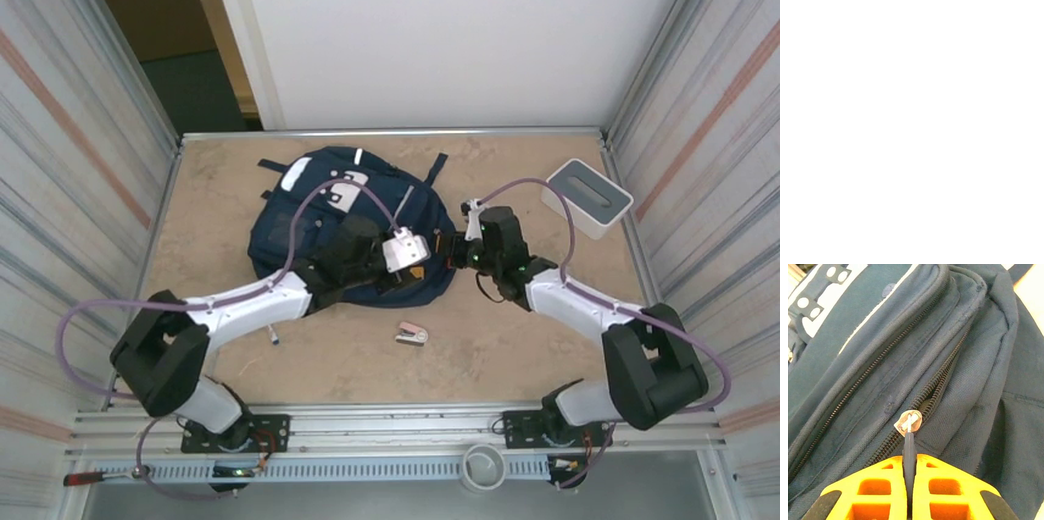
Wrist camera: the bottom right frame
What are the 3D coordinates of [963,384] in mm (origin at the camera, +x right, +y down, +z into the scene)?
(31, -5, 135)

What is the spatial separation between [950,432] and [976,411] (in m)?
0.03

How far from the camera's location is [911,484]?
74 mm

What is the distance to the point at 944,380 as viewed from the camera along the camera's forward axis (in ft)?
0.43

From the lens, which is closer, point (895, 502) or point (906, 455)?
point (895, 502)

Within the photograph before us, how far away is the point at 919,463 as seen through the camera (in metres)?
0.08

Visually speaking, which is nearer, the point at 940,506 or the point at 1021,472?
the point at 940,506

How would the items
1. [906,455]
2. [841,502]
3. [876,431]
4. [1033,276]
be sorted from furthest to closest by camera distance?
[1033,276] > [876,431] > [906,455] > [841,502]

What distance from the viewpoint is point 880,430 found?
0.393 feet

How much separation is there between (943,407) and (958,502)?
7.5 cm

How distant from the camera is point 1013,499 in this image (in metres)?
0.14

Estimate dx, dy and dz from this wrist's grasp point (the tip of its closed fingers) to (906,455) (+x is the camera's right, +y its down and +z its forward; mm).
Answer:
(-3, -11, -13)

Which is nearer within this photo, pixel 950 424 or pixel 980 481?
pixel 980 481

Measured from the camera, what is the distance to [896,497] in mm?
60

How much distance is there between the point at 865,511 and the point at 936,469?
29mm

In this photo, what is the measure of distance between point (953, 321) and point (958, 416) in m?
0.06

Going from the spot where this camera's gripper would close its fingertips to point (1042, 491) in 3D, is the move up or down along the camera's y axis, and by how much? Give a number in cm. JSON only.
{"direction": "down", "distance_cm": 3.6}

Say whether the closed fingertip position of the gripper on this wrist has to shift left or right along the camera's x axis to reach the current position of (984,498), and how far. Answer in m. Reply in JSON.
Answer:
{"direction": "right", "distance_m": 0.021}

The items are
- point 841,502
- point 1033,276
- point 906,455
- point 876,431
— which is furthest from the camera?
point 1033,276

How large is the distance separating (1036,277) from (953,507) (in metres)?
0.27

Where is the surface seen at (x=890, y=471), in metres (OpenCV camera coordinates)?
(-0.009, 0.029, 0.076)

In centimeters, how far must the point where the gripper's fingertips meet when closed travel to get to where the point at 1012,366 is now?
13.1

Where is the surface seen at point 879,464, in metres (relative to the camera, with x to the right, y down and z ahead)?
(-0.014, 0.029, 0.081)

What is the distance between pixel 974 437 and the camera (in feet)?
0.46

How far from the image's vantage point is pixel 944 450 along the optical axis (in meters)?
0.14

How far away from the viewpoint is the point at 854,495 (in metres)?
0.06

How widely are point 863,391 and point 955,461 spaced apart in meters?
0.07
